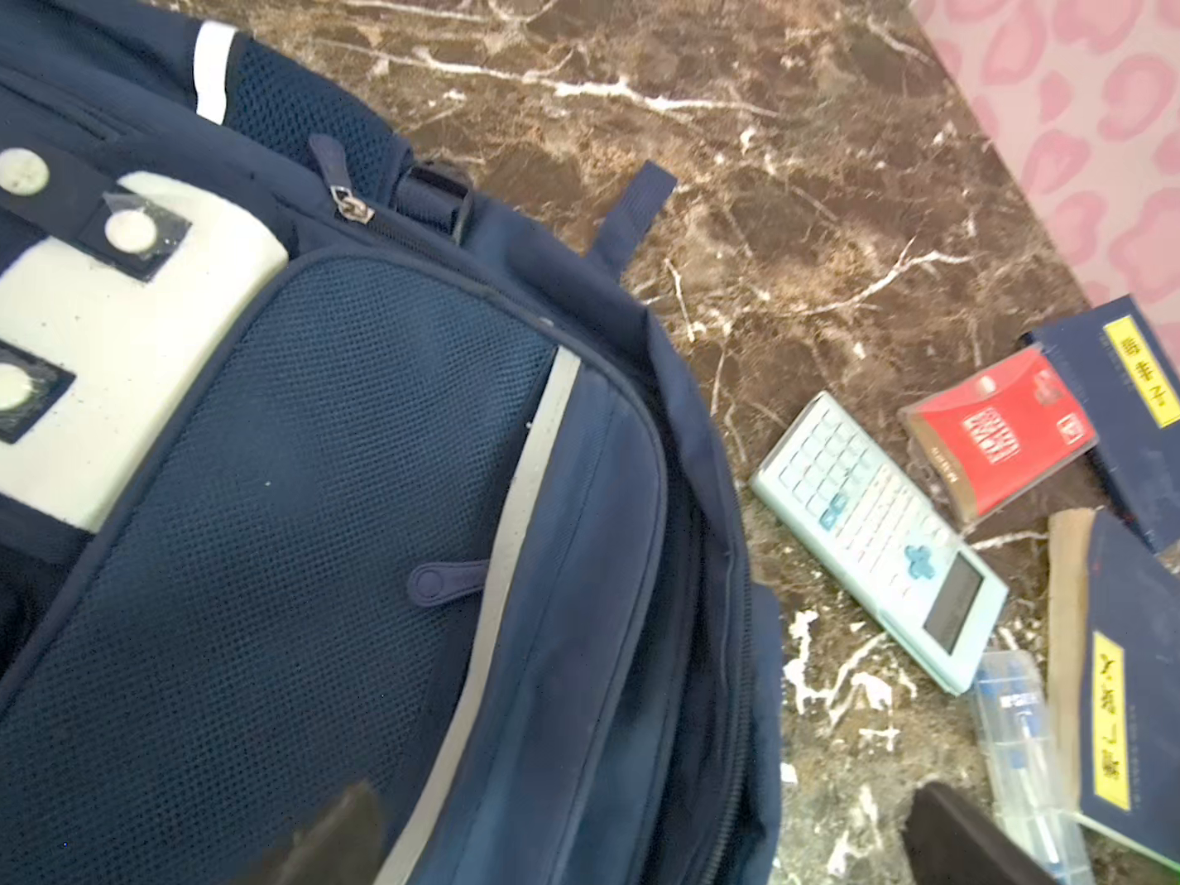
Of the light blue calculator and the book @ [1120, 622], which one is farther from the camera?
the book
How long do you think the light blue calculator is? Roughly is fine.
7 inches
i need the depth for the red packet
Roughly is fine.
16 inches
